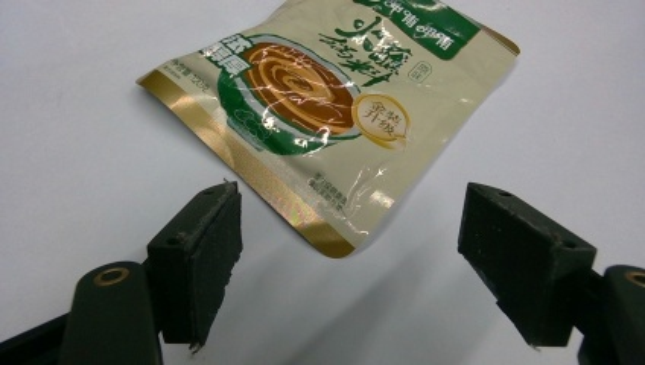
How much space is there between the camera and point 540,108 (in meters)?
0.19

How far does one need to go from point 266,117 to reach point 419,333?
103mm

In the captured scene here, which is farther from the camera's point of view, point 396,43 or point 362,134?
point 396,43

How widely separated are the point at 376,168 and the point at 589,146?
0.413ft

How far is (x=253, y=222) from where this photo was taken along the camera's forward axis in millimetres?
131

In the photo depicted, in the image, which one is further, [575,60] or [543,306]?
[575,60]

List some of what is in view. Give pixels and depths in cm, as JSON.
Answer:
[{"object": "cream pouch", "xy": [320, 98], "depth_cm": 14.9}]

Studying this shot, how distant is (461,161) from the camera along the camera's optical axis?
0.16m

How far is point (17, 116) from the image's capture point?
143 mm

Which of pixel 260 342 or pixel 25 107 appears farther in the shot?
pixel 25 107

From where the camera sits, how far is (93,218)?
124 mm

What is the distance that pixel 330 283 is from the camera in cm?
12.2

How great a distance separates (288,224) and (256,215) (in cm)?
1.3

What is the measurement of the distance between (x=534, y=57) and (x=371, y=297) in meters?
0.19

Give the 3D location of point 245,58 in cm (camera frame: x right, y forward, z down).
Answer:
(-3.5, 15.1, -5.7)

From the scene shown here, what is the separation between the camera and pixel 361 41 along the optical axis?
0.19 meters

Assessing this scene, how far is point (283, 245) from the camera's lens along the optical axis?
127 millimetres

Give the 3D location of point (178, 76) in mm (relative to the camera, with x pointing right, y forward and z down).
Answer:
(-65, 149, -48)
